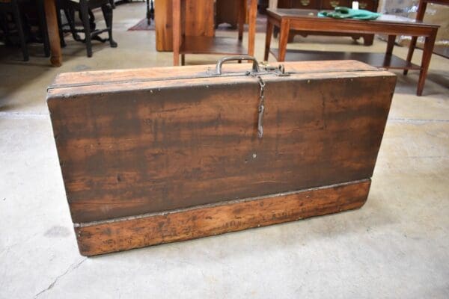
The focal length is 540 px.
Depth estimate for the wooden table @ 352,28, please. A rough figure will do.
259 centimetres.
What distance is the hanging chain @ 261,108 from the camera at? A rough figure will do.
141 centimetres.
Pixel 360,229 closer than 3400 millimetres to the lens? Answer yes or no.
Yes.
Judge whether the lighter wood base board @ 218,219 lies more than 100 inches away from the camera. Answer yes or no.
No.
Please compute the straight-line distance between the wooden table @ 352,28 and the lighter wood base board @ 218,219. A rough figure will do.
146 centimetres.
